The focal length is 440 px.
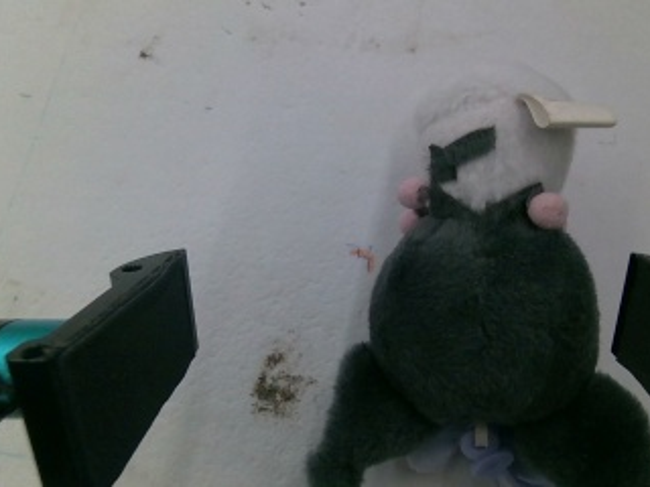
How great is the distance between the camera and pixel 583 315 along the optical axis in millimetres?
103

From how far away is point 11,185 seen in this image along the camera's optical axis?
20.1 centimetres

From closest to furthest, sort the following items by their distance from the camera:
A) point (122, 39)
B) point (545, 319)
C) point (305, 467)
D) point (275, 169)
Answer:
1. point (545, 319)
2. point (305, 467)
3. point (275, 169)
4. point (122, 39)

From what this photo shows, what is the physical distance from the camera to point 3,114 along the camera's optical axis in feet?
0.692

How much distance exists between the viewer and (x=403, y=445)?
120 millimetres

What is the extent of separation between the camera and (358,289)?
0.163 metres

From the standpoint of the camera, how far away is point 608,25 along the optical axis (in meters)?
0.172

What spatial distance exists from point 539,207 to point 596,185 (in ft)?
0.231

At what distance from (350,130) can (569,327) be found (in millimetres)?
113

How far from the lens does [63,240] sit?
189 mm

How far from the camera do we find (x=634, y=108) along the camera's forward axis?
16.2 centimetres

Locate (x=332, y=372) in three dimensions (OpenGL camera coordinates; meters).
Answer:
(0.003, -0.046, -0.158)

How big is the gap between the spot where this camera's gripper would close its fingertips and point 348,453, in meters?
0.051

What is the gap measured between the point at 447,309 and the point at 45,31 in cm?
22.9

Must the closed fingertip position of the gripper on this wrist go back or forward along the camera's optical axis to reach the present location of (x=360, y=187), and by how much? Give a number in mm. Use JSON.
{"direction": "forward", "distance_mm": 60}

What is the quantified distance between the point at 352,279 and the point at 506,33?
121mm

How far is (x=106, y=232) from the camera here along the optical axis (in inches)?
7.36

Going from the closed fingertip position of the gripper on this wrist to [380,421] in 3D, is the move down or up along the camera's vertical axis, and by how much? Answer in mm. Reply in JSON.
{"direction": "down", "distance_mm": 41}

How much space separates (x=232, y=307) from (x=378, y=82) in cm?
10.9

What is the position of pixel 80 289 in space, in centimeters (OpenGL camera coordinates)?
(-9.7, -1.8, -18.3)

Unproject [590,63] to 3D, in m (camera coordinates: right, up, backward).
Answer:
(0.107, 0.073, -0.169)

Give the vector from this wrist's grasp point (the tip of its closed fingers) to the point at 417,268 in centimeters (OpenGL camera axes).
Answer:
(0.6, 0.1, -0.2)

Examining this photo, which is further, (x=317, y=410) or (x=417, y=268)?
(x=317, y=410)

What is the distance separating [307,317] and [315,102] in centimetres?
8.9

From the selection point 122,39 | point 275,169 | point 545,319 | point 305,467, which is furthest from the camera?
point 122,39

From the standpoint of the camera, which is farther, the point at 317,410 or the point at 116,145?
the point at 116,145

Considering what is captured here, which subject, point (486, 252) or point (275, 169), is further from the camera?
point (275, 169)
